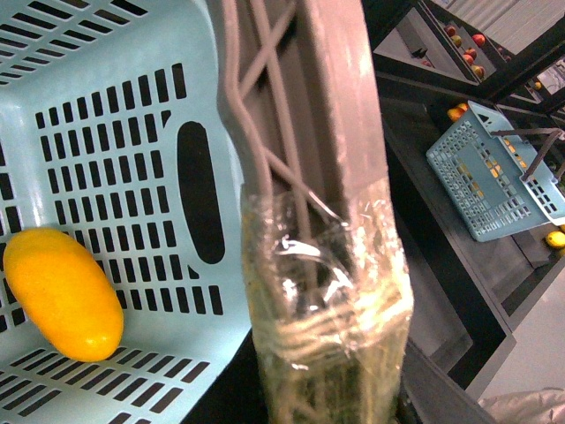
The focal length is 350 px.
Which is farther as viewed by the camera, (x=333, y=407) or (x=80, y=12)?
(x=80, y=12)

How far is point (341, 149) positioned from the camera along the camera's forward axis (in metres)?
0.06

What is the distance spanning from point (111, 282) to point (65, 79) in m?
0.16

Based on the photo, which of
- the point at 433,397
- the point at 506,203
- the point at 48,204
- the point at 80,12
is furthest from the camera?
the point at 506,203

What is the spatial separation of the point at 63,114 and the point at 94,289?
140mm

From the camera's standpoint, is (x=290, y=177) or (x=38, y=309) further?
(x=38, y=309)

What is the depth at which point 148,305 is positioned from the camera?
286mm

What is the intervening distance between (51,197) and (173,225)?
0.12 m

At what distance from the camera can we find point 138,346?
27.2 cm

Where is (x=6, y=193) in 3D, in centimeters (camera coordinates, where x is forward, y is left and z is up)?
(28.4, 22.5, 1.9)

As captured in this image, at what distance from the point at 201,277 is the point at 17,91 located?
21.4 cm

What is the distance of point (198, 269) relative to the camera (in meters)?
0.26

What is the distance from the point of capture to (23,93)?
0.929 ft

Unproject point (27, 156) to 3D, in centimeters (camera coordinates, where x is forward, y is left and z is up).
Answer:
(29.3, 21.4, 5.1)

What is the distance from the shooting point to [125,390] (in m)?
0.23

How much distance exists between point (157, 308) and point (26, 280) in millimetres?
94

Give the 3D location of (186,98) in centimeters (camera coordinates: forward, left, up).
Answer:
(23.2, 6.3, 7.8)

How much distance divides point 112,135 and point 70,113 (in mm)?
44

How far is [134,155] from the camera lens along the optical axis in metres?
0.26

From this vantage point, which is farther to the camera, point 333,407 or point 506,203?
point 506,203

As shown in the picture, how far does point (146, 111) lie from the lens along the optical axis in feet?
0.82

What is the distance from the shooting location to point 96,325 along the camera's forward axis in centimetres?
25.3

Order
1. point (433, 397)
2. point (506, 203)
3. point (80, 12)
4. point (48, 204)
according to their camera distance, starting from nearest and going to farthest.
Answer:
point (433, 397) < point (80, 12) < point (48, 204) < point (506, 203)
